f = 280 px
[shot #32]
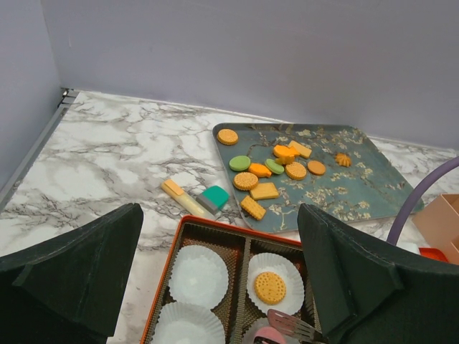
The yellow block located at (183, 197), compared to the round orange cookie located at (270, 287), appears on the left side in the image.
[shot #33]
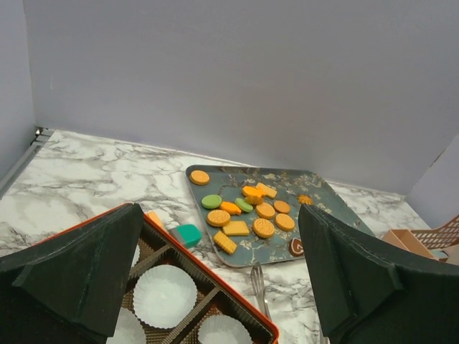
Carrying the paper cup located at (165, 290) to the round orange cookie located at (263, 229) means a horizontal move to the right in the frame.
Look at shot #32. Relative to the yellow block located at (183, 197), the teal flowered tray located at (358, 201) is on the right in the image.
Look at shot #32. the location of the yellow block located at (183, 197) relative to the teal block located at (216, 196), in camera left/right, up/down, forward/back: 58 mm left, 2 mm down and 11 mm back
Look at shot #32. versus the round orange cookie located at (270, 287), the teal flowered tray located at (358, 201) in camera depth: farther
